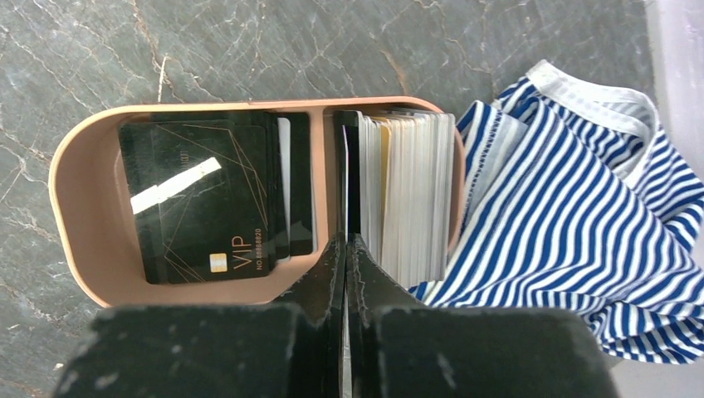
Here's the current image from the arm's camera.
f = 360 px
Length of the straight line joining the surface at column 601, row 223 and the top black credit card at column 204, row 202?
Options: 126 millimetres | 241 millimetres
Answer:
241 millimetres
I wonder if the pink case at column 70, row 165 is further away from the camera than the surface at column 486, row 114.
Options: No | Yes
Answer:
No
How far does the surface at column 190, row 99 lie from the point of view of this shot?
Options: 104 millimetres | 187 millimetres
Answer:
187 millimetres
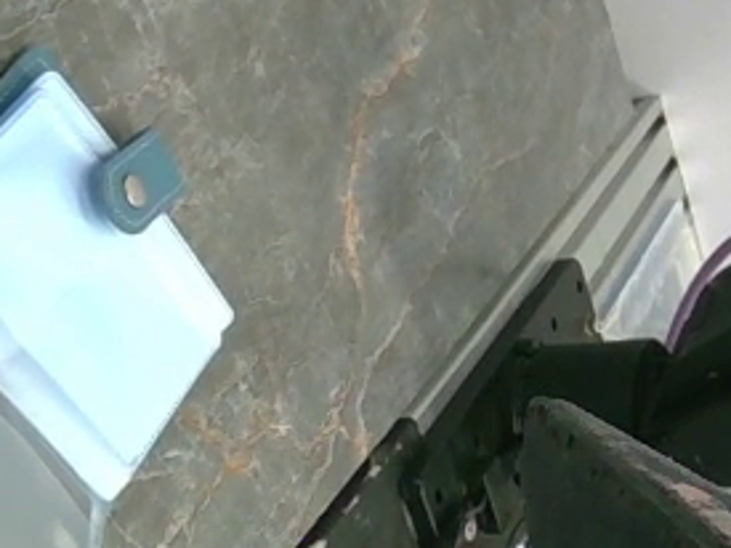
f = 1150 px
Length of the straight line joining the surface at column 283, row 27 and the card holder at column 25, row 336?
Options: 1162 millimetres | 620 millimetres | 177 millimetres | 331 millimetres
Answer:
177 millimetres
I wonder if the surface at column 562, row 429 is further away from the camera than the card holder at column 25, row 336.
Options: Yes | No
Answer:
No
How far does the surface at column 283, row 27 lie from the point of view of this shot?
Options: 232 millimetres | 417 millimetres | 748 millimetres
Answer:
417 millimetres
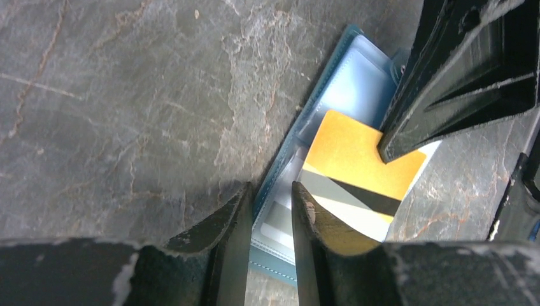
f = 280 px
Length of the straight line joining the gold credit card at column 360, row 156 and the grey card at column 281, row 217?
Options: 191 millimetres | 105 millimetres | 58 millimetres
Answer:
58 millimetres
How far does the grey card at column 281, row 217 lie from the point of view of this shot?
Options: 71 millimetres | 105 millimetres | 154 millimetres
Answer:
154 millimetres
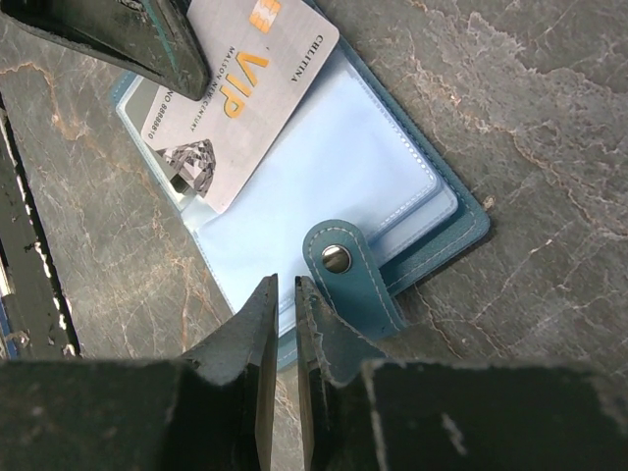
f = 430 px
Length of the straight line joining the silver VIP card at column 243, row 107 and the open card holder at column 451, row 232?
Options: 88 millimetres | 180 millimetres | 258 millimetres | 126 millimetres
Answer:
88 millimetres
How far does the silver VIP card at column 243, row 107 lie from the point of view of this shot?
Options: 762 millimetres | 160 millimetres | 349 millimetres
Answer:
160 millimetres
